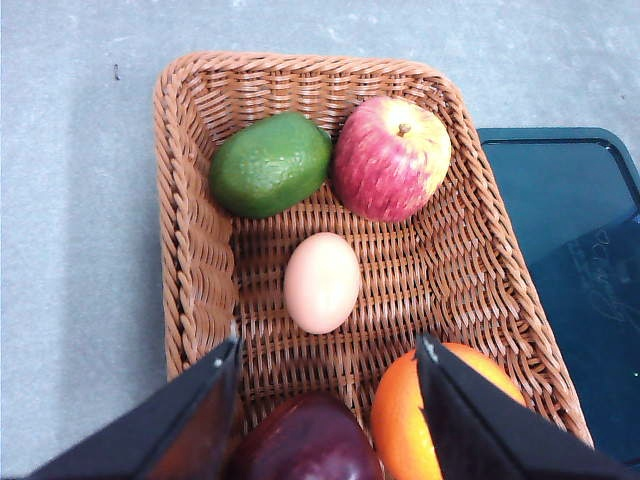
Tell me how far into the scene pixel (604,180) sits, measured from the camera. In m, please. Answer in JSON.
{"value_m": 0.396}
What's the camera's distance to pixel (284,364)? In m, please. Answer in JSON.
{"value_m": 0.262}
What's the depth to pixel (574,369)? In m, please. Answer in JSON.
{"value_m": 0.311}
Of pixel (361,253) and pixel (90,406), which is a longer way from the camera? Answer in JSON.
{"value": "pixel (361,253)"}
